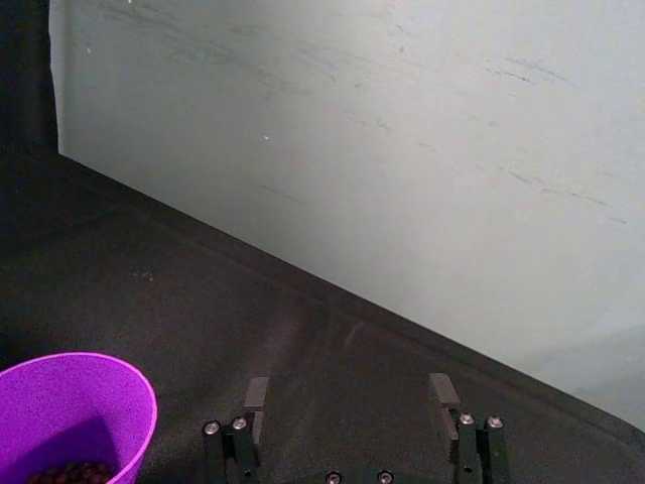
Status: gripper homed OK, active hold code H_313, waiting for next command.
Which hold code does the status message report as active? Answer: H_313
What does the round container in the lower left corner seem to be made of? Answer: It seems to be made of plastic.
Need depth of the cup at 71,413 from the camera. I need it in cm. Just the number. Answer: 17.1
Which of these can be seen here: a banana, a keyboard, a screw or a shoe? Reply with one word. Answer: Screw
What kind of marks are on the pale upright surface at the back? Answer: Dark scuffs and scratches
